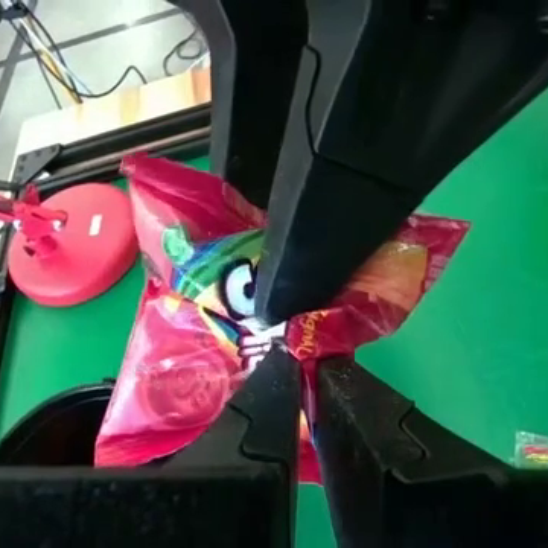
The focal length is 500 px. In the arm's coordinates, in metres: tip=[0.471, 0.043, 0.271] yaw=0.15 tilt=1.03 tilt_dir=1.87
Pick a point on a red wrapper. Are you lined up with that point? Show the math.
Red wrapper: at (189, 329)
Going straight down, the gripper lands at: (307, 364)
Error right in the image ~ -0.027 m
Error up in the image ~ 0.011 m
Image right, in the arm's axes = (cos(yaw), sin(yaw)) = (cos(0.15), sin(0.15)) = (0.989, 0.149)
Image up, in the arm's axes = (-sin(yaw), cos(yaw)) = (-0.149, 0.989)
Move = error right * image right + error up * image up = -0.027 * (0.989, 0.149) + 0.011 * (-0.149, 0.989) = (-0.028, 0.007) m
Goal = tip + move = (0.471, 0.043) + (-0.028, 0.007) = (0.443, 0.050) m
Distance to move = sqrt((-0.028)**2 + 0.007**2) = 0.029 m
Lined up (within 0.02 m)? 0.029 >= 0.02, so no
